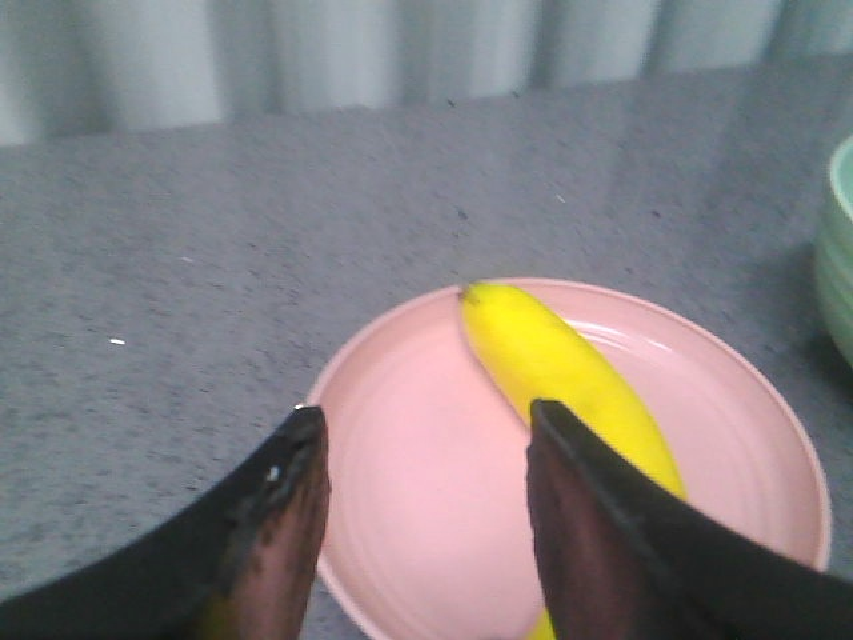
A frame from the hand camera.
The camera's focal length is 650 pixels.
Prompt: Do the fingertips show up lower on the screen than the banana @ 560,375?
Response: yes

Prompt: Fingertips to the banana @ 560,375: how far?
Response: 0.155 m

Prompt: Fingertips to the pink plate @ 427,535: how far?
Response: 0.146 m

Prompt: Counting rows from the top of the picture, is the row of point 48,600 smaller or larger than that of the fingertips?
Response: larger

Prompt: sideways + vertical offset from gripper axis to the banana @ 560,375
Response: 0.055 m right, 0.051 m down

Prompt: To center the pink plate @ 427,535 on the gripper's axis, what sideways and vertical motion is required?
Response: 0.002 m right, 0.101 m down

